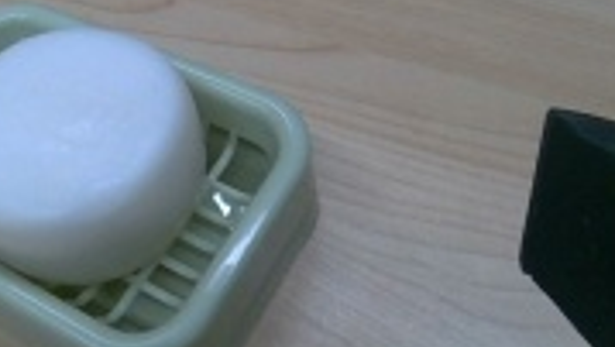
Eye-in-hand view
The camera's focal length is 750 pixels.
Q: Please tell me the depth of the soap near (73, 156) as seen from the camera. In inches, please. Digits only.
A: 6.7
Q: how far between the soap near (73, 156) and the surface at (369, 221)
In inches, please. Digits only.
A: 3.5
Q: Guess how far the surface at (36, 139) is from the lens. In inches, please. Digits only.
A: 6.8
